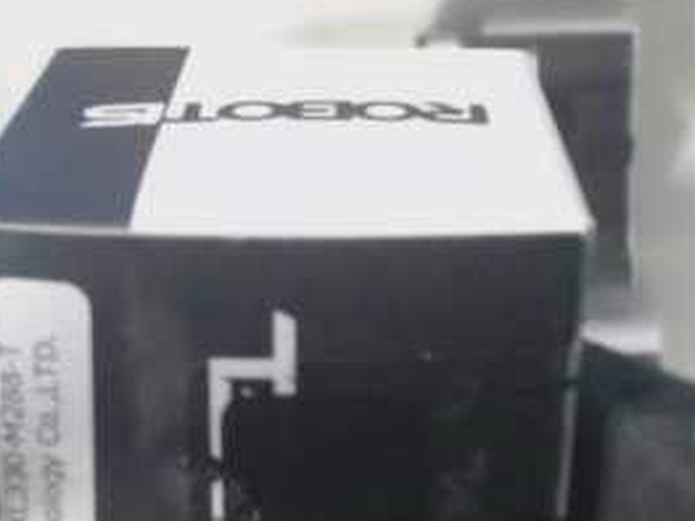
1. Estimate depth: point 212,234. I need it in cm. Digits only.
11.9
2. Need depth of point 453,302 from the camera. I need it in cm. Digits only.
12.0
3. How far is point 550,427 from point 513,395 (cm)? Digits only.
0.4
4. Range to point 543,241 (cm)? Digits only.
11.9
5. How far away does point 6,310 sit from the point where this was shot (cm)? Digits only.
12.2
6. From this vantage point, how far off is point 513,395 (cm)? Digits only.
12.3
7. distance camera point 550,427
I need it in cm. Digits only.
12.4
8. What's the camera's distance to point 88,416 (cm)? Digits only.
12.5
